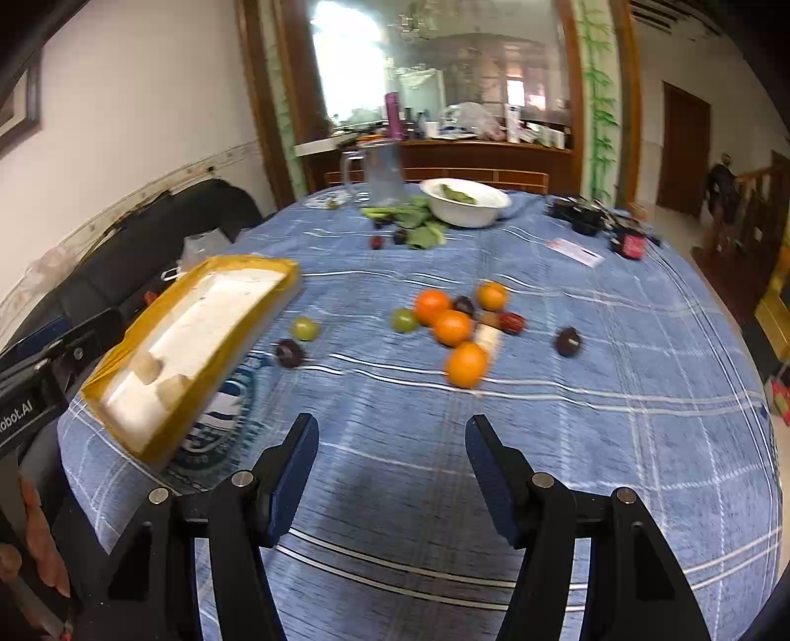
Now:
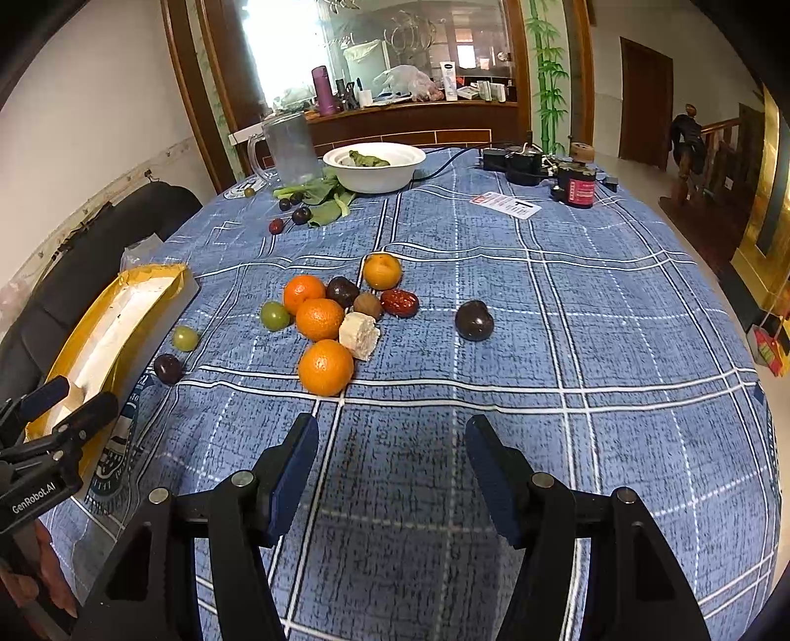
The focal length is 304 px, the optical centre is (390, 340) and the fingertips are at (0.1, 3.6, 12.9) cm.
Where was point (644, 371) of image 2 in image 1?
[680, 388]
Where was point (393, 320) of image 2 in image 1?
[505, 335]
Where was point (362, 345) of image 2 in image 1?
[492, 351]
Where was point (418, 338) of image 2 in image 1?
[527, 350]
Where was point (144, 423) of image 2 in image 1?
[262, 401]
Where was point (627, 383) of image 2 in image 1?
[669, 395]
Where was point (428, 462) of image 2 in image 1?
[547, 438]
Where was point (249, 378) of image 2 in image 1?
[384, 369]
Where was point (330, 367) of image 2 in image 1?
[477, 366]
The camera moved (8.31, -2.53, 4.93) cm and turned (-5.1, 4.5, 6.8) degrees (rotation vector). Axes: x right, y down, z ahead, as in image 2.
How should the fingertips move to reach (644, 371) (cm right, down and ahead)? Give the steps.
Match in image 1: (680, 388)
Lens distortion: noticeable, but triangulation still works here
Corrected for the turn = (680, 388) rotated by (5.1, -4.5, -6.8) degrees = (638, 328)
Shift in y = 328 − 371 = -43 px
Pixels from centre = 328 − 340 = -12 px
Depth = (focal length × move down − pixels from centre × move ahead) / shift = (304 × (-2.53) − (-12) × 4.93) / (-43) = (-769.12 − (-59.16)) / (-43) = -709.96 / (-43) = 16.5 cm
Right of the camera ≈ 18.8 cm
Down from the camera ≈ 2.2 cm
From the fingertips = (right, down, depth) − fingertips = (18.8, 2.2, 16.5) − (0.1, 3.6, 12.9) = (18.7, -1.4, 3.6) cm
Between the fingers? no
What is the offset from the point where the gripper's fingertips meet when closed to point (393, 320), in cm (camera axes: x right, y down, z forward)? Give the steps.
Match in image 1: (505, 335)
Lens distortion: too large to triangulate
Depth by eye ≈ 23.1 cm
Right of the camera = (x − centre x) × depth / focal length = (393 − 390) × 23.1 / 304 = 0.2 cm
Down from the camera = (y − centre y) × depth / focal length = (320 − 340) × 23.1 / 304 = -1.5 cm
From the fingertips = (right, down, depth) − fingertips = (0.2, -1.5, 23.1) − (0.1, 3.6, 12.9) = (0.1, -5.1, 10.2) cm
Between the fingers? no
